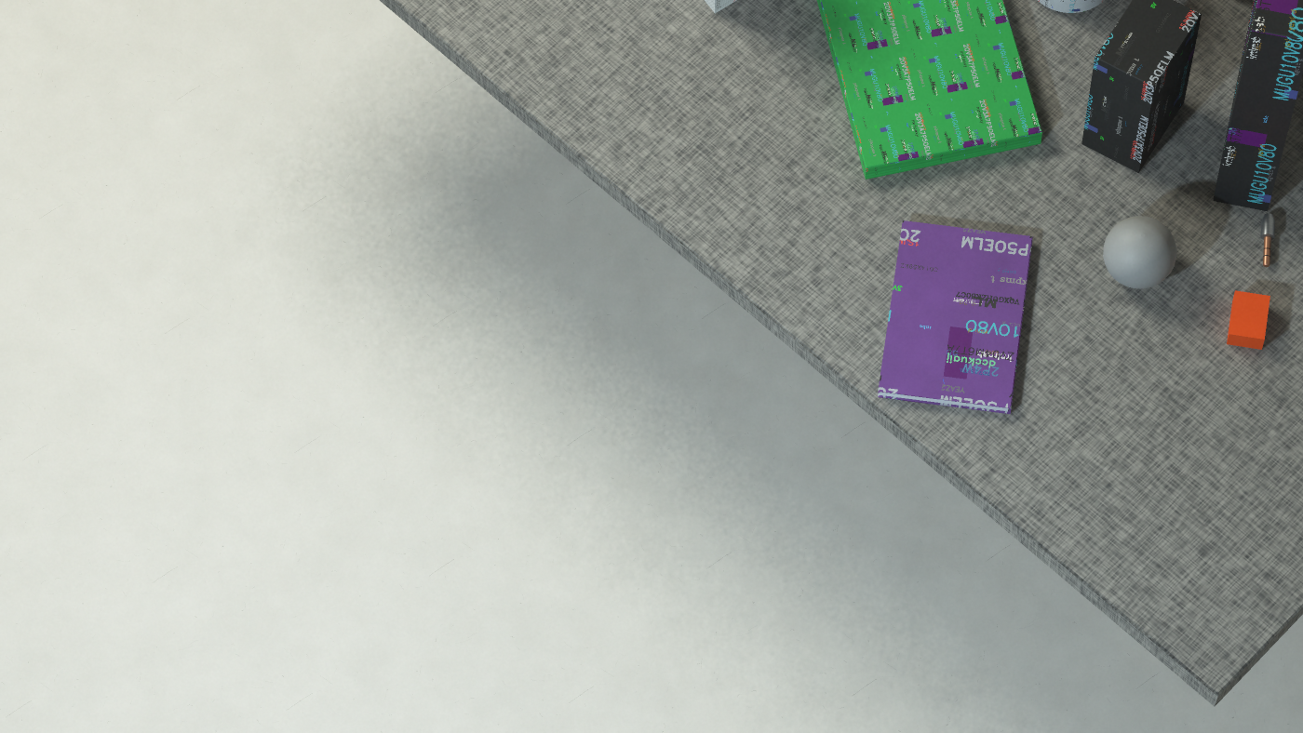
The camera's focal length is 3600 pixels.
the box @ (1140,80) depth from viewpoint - 3.2 metres
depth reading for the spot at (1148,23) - 3.2 metres
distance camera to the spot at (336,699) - 3.9 metres
